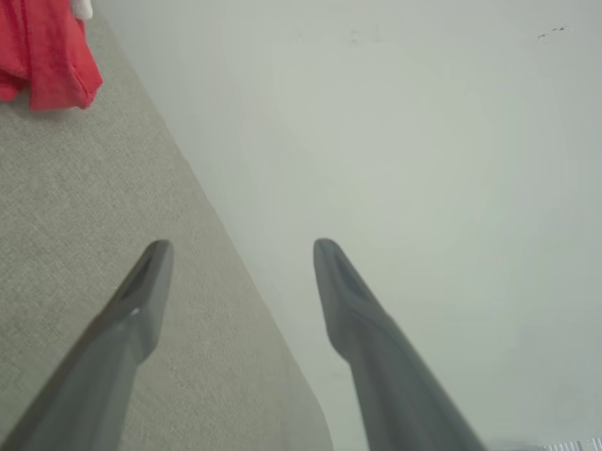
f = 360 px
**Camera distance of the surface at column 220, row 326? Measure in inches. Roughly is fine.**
Approximately 14 inches.

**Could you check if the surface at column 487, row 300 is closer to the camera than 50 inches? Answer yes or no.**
Yes.

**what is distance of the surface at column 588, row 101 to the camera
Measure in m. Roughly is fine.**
Approximately 0.60 metres.

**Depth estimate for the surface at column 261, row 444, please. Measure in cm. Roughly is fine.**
Approximately 37 centimetres.

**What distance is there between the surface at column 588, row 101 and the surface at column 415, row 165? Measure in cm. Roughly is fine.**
Approximately 28 centimetres.

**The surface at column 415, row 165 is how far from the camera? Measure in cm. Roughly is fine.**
Approximately 65 centimetres.

